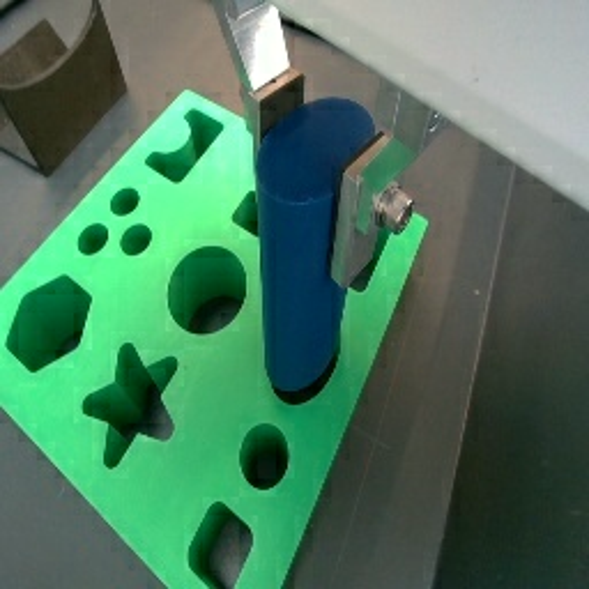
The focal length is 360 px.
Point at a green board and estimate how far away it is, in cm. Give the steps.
Pixel: (127, 360)
Edge pixels: (33, 257), (344, 430)
Apparent size = √((344 − 33)² + (430 − 257)²) = 356 px
Physical size ≈ 23.0 cm
Distance = focal length × physical size ÷ apparent size = 360 × 23.0 ÷ 356 = 23.3 cm
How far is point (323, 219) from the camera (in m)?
0.119
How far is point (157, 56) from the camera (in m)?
0.434
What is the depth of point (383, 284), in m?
0.238
